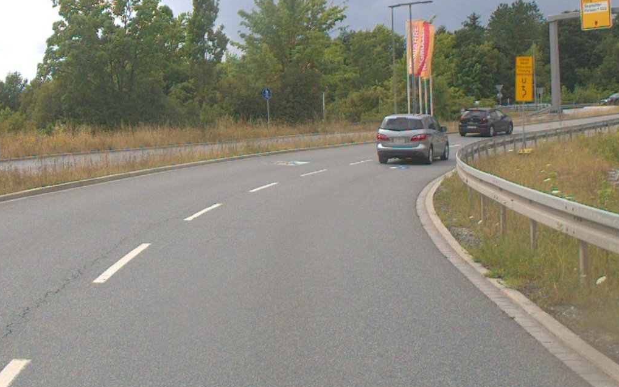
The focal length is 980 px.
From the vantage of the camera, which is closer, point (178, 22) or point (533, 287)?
point (533, 287)

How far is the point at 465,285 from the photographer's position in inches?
386

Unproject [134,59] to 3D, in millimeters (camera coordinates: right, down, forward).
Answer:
(-9451, -6912, 52365)

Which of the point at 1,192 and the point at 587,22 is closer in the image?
the point at 1,192

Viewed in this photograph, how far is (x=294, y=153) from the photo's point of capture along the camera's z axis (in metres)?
37.7

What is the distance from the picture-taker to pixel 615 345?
732cm

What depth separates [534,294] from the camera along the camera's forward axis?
9.19 m

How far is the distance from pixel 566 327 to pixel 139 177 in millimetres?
17213

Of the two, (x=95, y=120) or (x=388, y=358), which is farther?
(x=95, y=120)

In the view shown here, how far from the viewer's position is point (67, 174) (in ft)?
72.9

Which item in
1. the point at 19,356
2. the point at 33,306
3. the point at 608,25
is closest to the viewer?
the point at 19,356

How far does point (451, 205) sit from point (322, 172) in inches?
399

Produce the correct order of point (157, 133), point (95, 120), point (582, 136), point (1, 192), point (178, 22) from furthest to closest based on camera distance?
point (178, 22)
point (95, 120)
point (157, 133)
point (582, 136)
point (1, 192)

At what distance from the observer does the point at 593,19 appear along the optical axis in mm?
65164

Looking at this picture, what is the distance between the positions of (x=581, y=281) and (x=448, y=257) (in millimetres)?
2753

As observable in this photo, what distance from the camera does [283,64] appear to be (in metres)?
64.5

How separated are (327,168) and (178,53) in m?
31.2

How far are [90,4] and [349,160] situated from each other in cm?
2417

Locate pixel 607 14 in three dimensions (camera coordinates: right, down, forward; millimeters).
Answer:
(19167, -11003, 64560)

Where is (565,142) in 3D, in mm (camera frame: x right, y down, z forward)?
(9750, -1881, 38604)

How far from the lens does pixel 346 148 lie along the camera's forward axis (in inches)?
1655

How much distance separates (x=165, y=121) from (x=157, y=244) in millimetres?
42706

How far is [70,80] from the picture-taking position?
51434 mm
